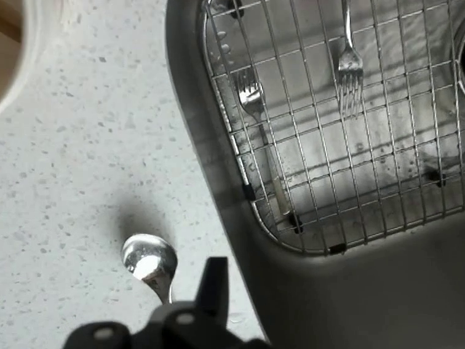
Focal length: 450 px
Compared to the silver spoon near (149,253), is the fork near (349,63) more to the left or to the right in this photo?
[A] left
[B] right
[B]
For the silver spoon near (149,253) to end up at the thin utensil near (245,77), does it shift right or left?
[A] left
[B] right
[B]
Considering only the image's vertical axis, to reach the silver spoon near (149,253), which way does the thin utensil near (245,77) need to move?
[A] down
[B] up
[A]
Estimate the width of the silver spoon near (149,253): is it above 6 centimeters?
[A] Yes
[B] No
[B]
